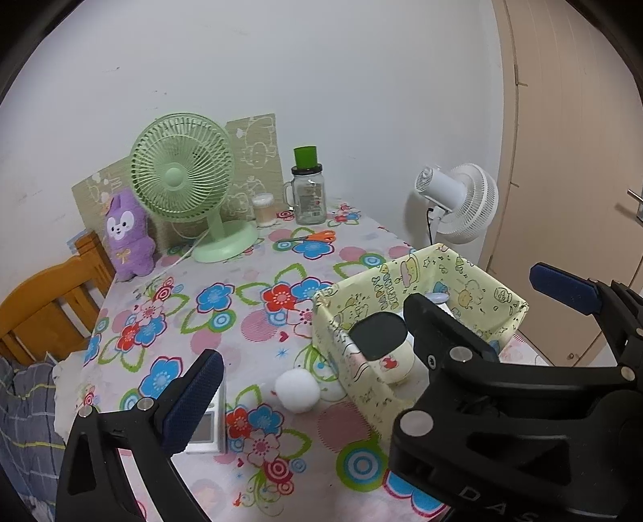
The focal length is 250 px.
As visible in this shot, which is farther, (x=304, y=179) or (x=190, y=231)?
(x=190, y=231)

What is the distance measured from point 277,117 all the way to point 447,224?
0.610 meters

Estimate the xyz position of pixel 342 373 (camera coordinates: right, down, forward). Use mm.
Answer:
(20, 112, 229)

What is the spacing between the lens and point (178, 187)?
0.368m

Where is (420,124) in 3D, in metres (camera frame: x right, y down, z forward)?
(0.338, -0.482, 0.722)

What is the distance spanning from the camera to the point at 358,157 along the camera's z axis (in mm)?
712

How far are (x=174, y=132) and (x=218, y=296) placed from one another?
30.1cm

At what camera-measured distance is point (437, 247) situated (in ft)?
1.009

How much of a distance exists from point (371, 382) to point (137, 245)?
0.579 meters

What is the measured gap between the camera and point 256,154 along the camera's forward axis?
0.596m

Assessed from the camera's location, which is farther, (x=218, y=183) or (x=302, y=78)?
(x=302, y=78)

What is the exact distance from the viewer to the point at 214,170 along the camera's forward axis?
0.381m

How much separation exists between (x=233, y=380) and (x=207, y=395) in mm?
214

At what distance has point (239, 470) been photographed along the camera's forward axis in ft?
0.575

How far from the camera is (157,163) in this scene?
33.5cm

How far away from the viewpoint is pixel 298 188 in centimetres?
55.8

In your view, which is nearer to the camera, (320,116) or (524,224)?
(320,116)
